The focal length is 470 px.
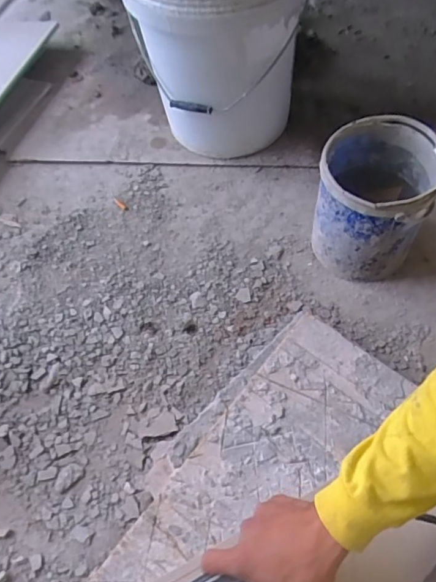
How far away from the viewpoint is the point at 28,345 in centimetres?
74.6

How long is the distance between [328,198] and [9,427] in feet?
1.819

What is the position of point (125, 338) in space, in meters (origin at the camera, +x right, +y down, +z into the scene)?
(-0.142, 0.073, 0.737)

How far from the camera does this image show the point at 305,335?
0.659 metres

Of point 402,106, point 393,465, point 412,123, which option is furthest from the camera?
point 402,106

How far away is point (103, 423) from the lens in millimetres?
680

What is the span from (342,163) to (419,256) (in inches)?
8.00

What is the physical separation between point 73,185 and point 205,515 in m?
0.648

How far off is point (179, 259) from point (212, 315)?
12.5 cm

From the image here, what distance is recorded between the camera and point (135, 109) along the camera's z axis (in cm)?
99.2

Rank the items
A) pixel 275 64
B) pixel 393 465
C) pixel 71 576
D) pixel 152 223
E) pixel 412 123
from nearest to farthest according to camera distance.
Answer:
pixel 393 465 < pixel 71 576 < pixel 412 123 < pixel 275 64 < pixel 152 223

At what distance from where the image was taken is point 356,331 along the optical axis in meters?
0.713

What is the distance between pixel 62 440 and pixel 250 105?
0.599 metres

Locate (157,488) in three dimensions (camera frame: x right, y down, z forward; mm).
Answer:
(-73, 243, 588)

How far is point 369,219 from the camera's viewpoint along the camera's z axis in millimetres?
619

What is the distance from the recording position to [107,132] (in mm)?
964

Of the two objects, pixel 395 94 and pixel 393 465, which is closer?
pixel 393 465

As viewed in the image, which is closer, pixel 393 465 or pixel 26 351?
pixel 393 465

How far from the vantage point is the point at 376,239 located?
0.657 m

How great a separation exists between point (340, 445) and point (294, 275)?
29.1cm

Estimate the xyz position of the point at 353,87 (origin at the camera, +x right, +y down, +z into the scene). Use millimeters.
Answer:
(286, -429, 972)

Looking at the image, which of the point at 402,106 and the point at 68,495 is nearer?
the point at 68,495

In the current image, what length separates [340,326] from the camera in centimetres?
71.9
